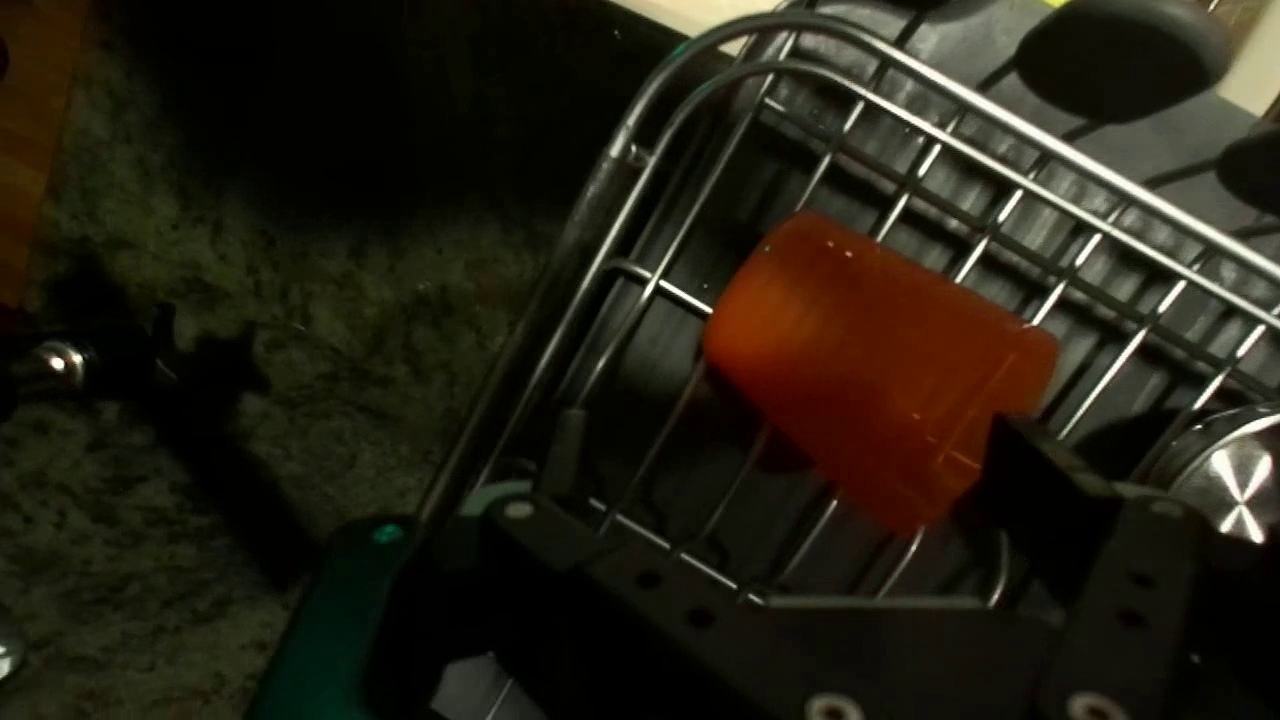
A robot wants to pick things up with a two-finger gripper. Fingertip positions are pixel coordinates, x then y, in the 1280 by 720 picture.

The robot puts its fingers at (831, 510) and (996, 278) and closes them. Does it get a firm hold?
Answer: Yes

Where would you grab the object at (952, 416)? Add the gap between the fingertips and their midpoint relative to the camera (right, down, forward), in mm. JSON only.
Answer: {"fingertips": [[835, 520], [988, 267]], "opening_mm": 90, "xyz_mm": [81, 11, 224]}

